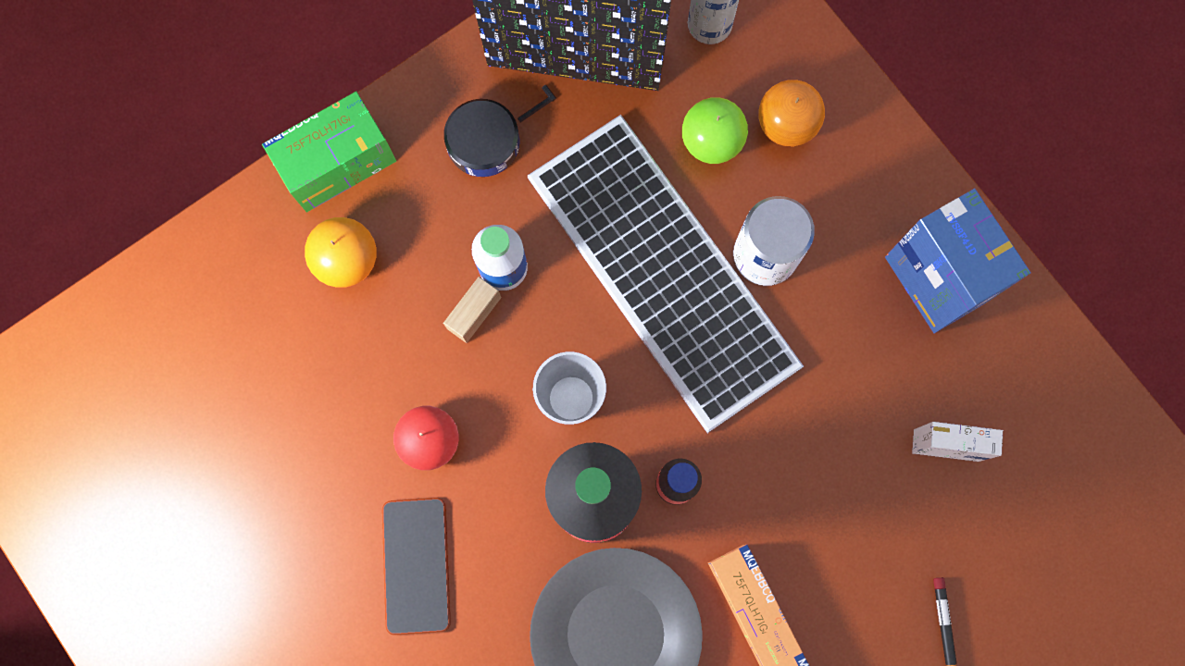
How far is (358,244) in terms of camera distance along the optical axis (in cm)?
130.9

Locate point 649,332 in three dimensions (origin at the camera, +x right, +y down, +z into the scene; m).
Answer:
(0.063, -0.001, 1.337)

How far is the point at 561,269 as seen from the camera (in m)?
1.369

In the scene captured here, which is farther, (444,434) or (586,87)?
(586,87)

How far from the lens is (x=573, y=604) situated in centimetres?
129.4

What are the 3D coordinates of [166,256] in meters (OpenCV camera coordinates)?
(-0.488, -0.087, 1.374)

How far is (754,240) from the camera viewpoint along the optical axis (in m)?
1.260

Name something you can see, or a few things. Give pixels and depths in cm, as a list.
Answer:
- box (955, 261): 120.8 cm
- cup (569, 388): 133.9 cm

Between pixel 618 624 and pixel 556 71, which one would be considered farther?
pixel 556 71

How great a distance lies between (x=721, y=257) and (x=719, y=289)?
3.8cm

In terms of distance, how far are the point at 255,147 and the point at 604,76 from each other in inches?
43.94

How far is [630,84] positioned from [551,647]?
0.643 m

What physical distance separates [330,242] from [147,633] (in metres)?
0.466

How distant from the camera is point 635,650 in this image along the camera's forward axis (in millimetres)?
1286

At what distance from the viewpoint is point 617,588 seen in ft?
4.259

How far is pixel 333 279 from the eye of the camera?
1.314 m

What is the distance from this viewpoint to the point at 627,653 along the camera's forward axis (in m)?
1.286
